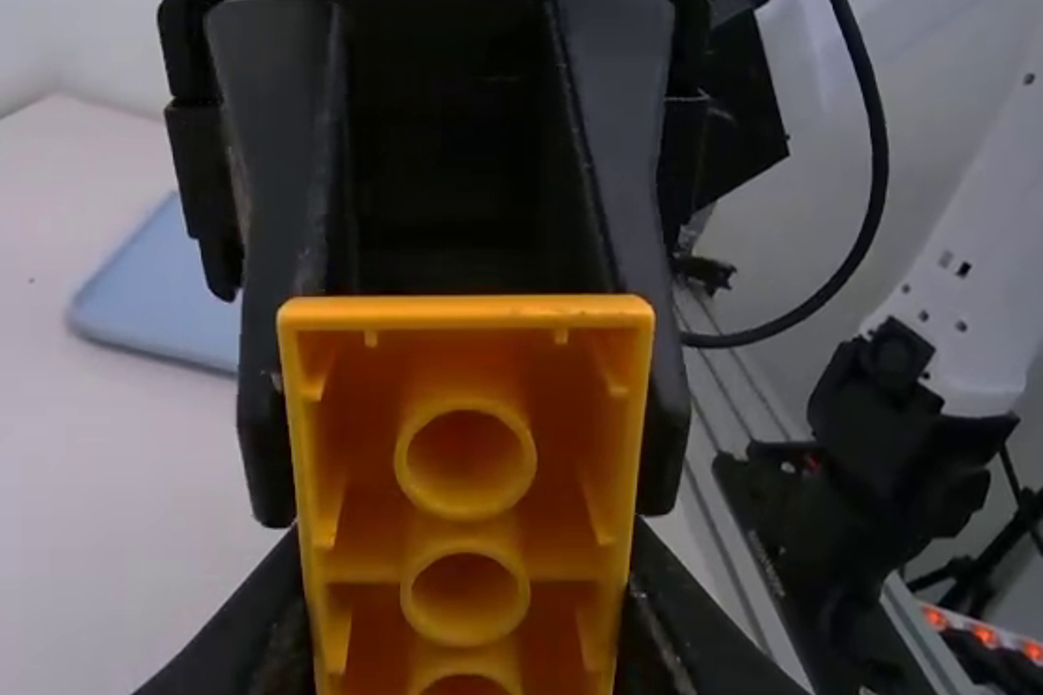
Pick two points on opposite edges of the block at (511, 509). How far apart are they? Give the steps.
True size ≈ 3.2 cm
Edge pixels: (297, 509), (634, 509)
Size in the image = 634 - 297 = 337 px
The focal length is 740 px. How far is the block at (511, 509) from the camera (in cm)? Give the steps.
Distance = focal length * true size / size in the image = 740 * 3.2 / 337 = 7.0 cm
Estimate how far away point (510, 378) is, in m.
0.07
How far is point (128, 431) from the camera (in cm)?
44.2
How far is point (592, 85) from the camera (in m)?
0.10
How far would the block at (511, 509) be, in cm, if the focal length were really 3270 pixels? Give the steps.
Distance = focal length * true size / size in the image = 3270 * 3.2 / 337 = 31.1 cm
